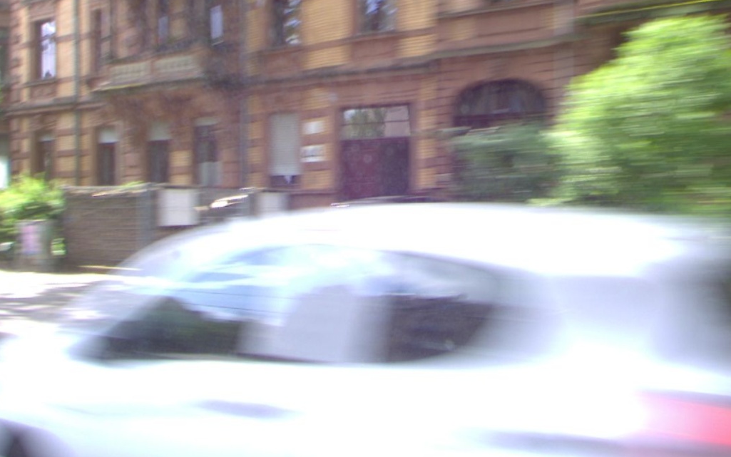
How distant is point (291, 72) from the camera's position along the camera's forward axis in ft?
61.9

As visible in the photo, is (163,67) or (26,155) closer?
(163,67)

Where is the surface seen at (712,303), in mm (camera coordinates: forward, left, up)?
(2515, -1266, -262)

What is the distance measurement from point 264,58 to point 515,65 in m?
7.22

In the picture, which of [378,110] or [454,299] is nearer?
[454,299]

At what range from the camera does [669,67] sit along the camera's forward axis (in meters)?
9.40

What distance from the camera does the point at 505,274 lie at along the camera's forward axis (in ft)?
6.91

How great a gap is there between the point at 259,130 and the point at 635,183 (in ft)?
39.6

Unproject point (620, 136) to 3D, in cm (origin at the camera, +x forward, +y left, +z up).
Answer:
(973, -361, 125)

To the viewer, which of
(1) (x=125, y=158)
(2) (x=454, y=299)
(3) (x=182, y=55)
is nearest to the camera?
(2) (x=454, y=299)

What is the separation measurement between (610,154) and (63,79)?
20.0m

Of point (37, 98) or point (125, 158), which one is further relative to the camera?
point (37, 98)

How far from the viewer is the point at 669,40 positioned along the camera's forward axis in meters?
9.78

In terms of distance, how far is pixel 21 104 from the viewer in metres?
24.7

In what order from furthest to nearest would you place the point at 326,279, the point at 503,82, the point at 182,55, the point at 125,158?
the point at 125,158
the point at 182,55
the point at 503,82
the point at 326,279

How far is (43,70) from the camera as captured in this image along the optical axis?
81.3ft

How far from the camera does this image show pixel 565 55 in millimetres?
14835

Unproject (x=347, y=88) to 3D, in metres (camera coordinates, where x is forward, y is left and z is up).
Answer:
(17.79, 0.45, 3.43)

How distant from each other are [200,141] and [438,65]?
7991mm

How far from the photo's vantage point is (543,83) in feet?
50.0

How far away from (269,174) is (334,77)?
3.39 metres

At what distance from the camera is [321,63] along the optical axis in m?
18.2

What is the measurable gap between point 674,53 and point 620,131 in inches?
50.1
